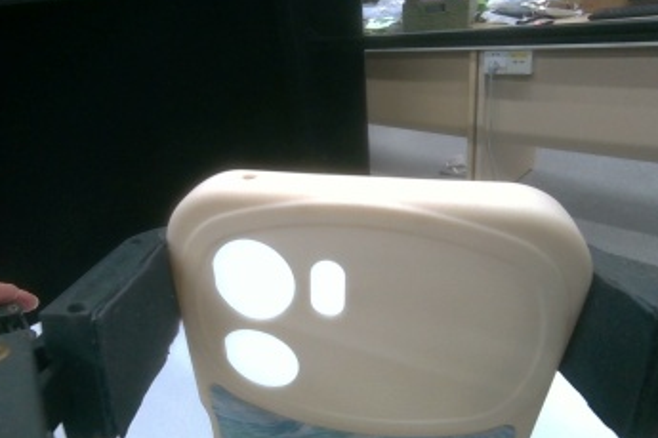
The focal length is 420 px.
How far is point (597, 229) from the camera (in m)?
1.587
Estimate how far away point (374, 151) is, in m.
2.668
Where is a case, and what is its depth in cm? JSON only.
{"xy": [405, 277], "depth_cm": 7.1}
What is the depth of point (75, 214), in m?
1.024
